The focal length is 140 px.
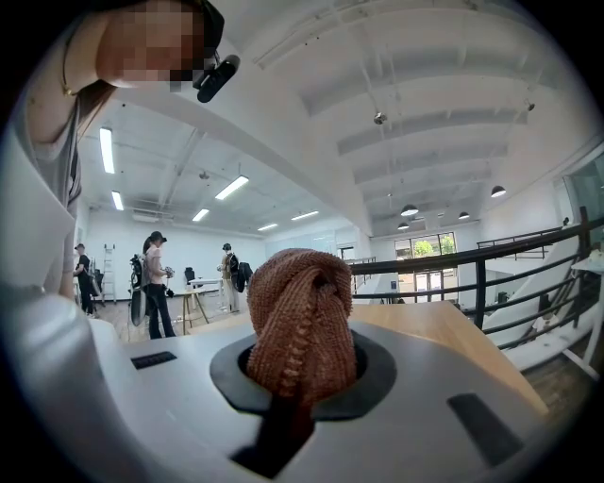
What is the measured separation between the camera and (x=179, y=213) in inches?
189.48

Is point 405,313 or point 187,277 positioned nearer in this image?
point 405,313

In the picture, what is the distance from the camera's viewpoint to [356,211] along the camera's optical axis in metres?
4.45

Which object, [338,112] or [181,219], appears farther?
[181,219]

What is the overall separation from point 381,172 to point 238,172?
4410 millimetres

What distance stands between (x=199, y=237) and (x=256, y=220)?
2.95 m

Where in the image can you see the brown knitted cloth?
[302, 317]

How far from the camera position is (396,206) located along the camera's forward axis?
6.02 metres

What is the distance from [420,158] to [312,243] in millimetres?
5455

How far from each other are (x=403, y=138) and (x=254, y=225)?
7102 mm

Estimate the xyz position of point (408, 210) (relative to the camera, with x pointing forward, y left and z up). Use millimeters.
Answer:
(3587, -2968, 966)

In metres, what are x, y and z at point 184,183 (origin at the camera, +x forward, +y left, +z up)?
(3.524, 3.845, 1.920)

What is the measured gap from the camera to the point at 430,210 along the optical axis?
5.36 metres

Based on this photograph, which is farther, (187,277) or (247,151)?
(187,277)

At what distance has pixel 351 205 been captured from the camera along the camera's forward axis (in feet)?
13.18

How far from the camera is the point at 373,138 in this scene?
9.159 feet

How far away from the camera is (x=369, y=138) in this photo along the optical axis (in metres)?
2.83

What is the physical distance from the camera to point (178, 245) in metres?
5.13
